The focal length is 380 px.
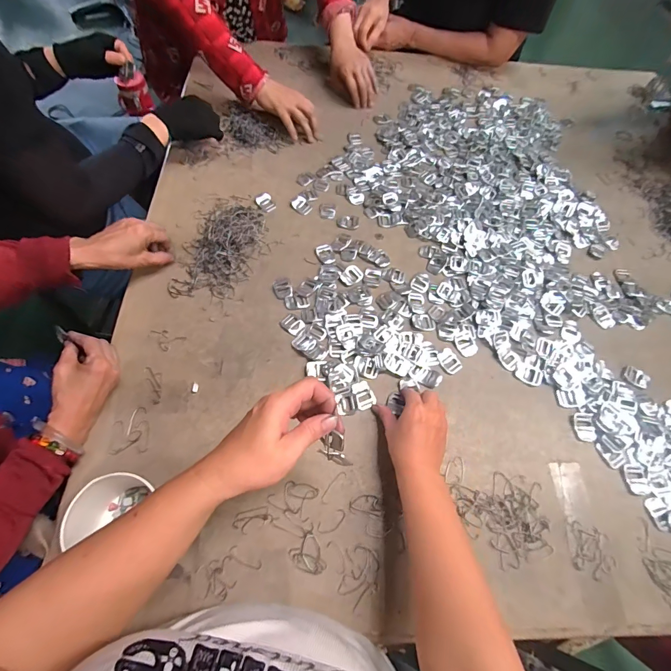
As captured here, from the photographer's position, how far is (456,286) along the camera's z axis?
2.090 ft

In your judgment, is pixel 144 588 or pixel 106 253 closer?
pixel 144 588

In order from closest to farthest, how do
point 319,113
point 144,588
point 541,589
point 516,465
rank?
point 144,588 → point 541,589 → point 516,465 → point 319,113

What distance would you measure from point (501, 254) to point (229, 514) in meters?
0.595

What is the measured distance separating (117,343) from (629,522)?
0.735 meters

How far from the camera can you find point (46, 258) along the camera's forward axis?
1.604 ft

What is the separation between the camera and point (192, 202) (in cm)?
67.5

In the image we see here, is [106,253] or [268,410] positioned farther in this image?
[106,253]

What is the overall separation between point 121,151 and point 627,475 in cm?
87.7

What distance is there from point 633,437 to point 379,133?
719 millimetres

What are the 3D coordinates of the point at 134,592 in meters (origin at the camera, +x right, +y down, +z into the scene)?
(-0.153, 0.195, 0.286)

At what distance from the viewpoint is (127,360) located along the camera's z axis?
533mm

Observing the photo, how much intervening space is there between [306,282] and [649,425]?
550 mm

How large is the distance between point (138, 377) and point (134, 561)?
11.57 inches

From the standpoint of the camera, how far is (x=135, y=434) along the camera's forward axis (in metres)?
0.490

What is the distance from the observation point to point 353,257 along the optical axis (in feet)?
2.130

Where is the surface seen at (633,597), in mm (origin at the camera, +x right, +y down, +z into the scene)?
(354, 311, 445)

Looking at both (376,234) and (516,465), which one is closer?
(516,465)

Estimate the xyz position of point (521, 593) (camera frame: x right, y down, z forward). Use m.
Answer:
(0.219, 0.304, 0.443)

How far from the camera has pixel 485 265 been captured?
0.655 metres

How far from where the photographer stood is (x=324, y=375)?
551 millimetres

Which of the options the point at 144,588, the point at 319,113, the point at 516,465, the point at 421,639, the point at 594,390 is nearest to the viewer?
the point at 144,588

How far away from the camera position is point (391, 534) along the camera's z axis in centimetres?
45.8
